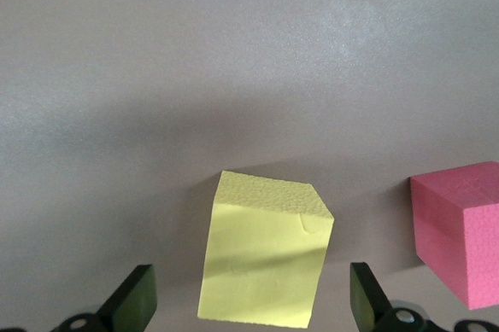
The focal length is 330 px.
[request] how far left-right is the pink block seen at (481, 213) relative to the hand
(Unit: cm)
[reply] 11.6 cm right
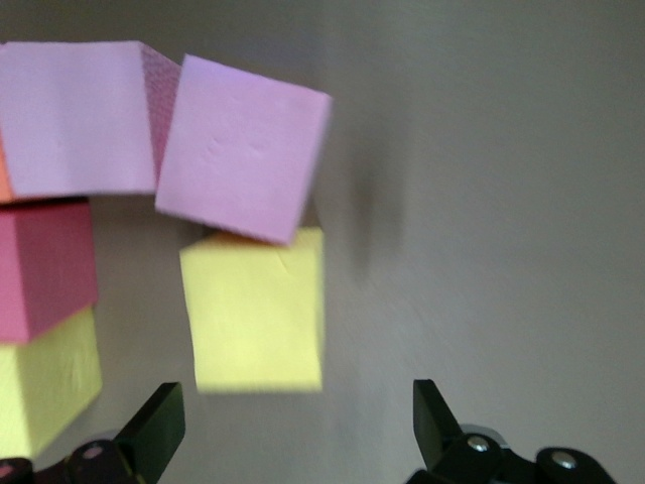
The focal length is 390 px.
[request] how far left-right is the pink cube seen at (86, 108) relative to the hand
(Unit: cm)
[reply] 8.4 cm left
